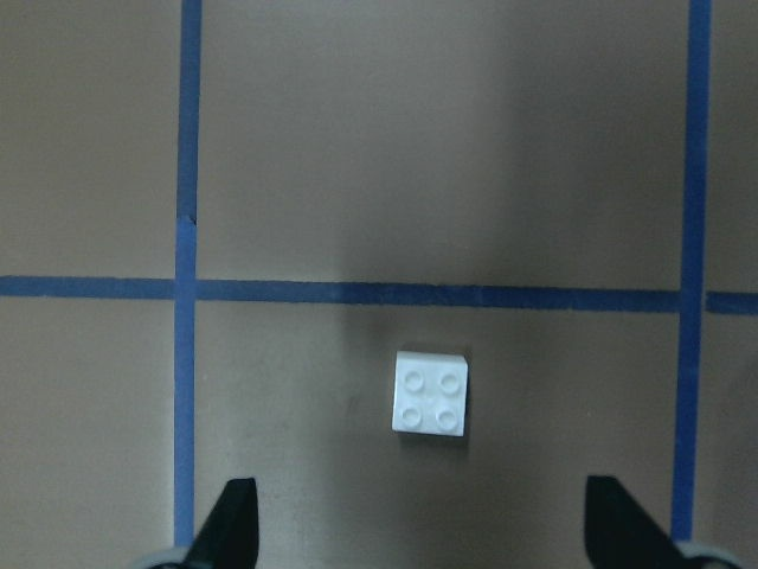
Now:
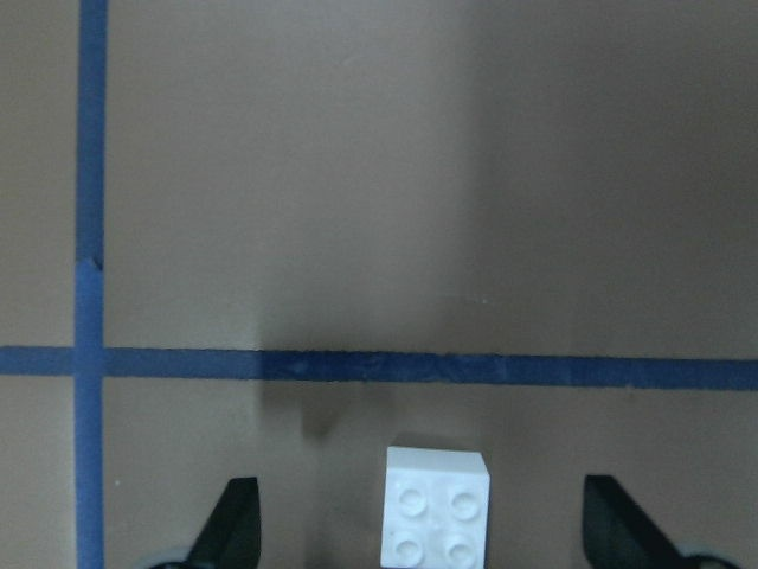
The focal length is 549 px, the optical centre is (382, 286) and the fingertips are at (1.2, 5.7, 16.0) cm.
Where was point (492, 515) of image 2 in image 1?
[471, 400]
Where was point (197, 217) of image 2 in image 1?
[264, 187]
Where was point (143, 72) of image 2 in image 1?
[226, 84]
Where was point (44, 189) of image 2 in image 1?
[154, 166]
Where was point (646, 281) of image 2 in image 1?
[583, 235]
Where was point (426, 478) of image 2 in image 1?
[424, 365]
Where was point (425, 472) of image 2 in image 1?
[423, 361]
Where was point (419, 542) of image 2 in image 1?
[419, 409]
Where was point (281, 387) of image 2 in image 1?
[323, 308]
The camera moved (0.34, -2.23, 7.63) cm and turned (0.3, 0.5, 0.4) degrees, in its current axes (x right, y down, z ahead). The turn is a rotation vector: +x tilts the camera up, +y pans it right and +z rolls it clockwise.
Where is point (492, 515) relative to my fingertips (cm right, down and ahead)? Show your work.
In image 1: (471, 400)
Lens distortion: small
Corrected for the turn = (471, 400) rotated by (-0.3, -0.5, -0.4) degrees = (467, 402)
Parallax in y = 402 - 515 = -113 px
Pixels from centre = 402 - 286 = 116 px
Depth = (focal length * move down - pixels from centre * move ahead) / parallax = (549 * (-2.23) - 116 * 7.63) / (-113) = (-1224.27 - 885.08) / (-113) = -2109.35 / (-113) = 18.7 cm
Right of the camera = (x - centre x) * depth / focal length = (492 - 382) * 18.7 / 549 = 3.7 cm
Down from the camera = (y - centre y) * depth / focal length = (515 - 286) * 18.7 / 549 = 7.8 cm
Offset = (right, down, depth) - fingertips = (3.7, 7.8, 18.7) - (1.2, 5.7, 16.0) = (2.5, 2.1, 2.7) cm
Between the fingers? no
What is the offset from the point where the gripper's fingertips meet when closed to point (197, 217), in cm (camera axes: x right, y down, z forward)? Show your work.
In image 1: (264, 187)
Lens distortion: small
Corrected for the turn = (264, 187) rotated by (-0.3, -0.5, -0.4) degrees = (258, 191)
Parallax in x = 258 - 197 = 61 px
Pixels from centre = 258 - 382 = -124 px
Depth = (focal length * move right - pixels from centre * move ahead) / parallax = (549 * 0.34 - (-124) * 7.63) / 61 = (186.66 - (-946.12)) / 61 = 1132.78 / 61 = 18.6 cm
Right of the camera = (x - centre x) * depth / focal length = (197 - 382) * 18.6 / 549 = -6.3 cm
Down from the camera = (y - centre y) * depth / focal length = (217 - 286) * 18.6 / 549 = -2.3 cm
Offset = (right, down, depth) - fingertips = (-6.3, -2.3, 18.6) - (1.2, 5.7, 16.0) = (-7.5, -8.0, 2.6) cm
Between the fingers? no
